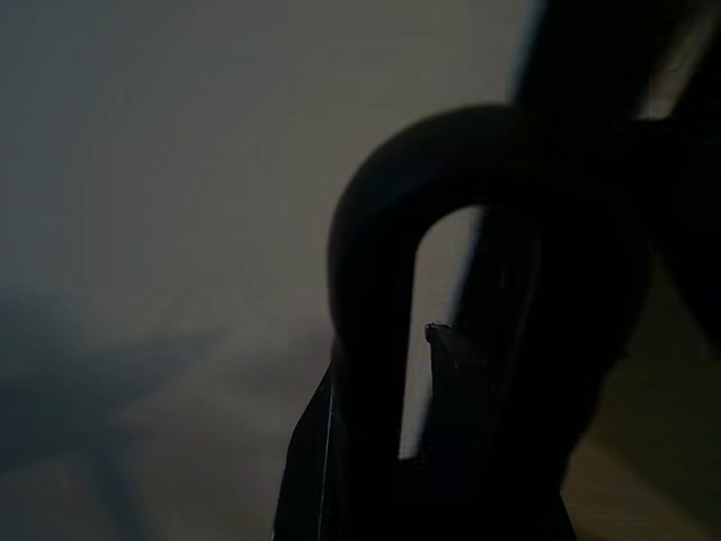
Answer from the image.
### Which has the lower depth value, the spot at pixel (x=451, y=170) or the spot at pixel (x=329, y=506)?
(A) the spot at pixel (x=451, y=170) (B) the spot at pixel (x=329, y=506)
B

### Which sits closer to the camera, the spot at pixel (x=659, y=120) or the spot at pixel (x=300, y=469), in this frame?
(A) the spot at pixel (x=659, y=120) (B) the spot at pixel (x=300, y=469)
B

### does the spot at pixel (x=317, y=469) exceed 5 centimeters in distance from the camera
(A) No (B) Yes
B

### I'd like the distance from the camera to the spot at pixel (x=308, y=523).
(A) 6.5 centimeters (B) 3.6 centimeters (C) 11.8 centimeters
A

